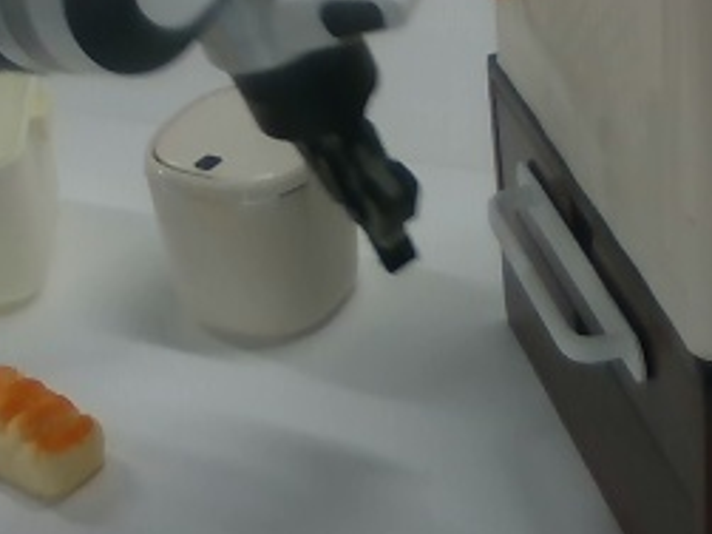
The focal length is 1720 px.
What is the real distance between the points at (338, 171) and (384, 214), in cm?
4.4
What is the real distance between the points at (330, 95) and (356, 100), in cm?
1.7
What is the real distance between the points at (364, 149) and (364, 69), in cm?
4.3
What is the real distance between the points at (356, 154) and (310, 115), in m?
0.04
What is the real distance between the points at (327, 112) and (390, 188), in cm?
5.4
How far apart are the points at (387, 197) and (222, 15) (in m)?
0.14
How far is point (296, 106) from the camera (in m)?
0.90
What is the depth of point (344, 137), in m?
0.92
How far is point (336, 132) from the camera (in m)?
0.91
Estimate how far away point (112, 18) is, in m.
0.77
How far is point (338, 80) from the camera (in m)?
0.90
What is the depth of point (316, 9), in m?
0.86
